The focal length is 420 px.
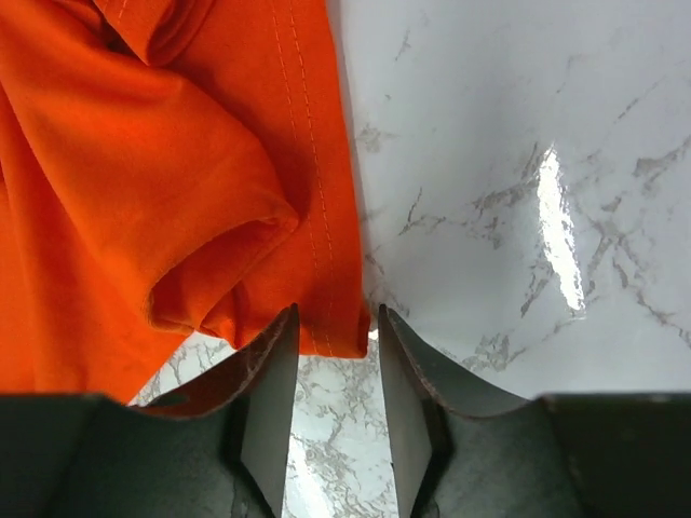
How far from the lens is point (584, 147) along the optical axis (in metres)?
0.115

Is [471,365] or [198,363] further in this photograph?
[198,363]

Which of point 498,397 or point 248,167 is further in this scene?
point 248,167

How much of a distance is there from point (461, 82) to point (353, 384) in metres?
0.114

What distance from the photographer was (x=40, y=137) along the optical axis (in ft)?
0.455

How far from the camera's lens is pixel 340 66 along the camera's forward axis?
0.128 m

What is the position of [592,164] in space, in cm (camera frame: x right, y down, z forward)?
(6.9, -2.7, 11.6)

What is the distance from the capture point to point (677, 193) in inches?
4.41

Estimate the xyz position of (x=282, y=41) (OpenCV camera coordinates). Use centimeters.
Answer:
(-1.9, -6.7, 12.8)

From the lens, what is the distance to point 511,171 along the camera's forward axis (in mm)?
123

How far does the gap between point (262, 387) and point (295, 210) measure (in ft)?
0.232

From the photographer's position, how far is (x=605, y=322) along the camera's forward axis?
12.9 centimetres

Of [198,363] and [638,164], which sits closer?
[638,164]

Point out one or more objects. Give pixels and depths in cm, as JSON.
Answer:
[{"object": "glossy marble table", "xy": [648, 130], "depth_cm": 10.9}]

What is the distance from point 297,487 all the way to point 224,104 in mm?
169

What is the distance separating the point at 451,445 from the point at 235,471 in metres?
0.033

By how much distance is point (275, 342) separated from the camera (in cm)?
10.9

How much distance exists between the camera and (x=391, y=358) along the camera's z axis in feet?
0.353
